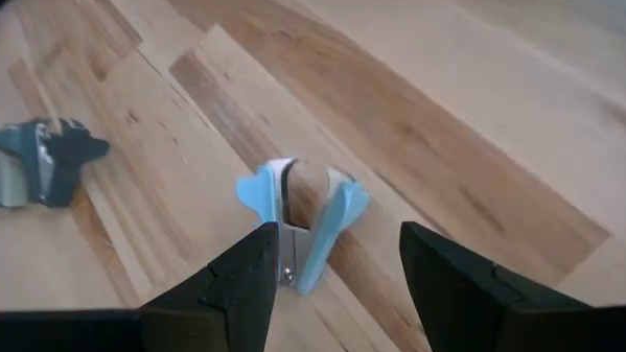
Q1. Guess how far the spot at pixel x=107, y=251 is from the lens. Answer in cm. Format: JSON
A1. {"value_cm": 19.2}

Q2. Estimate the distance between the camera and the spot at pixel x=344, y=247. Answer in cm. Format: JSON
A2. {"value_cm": 15.1}

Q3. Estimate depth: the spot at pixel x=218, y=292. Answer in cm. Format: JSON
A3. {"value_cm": 6.3}

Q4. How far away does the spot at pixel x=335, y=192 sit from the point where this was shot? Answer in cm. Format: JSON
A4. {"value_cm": 13.6}

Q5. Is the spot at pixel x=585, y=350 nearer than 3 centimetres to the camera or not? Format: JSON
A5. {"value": false}

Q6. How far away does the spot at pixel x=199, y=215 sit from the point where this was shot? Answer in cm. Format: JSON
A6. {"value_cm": 18.0}

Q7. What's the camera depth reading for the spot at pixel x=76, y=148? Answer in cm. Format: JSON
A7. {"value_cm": 20.4}

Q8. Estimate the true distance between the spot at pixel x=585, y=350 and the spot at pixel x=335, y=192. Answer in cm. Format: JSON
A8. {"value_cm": 9.8}

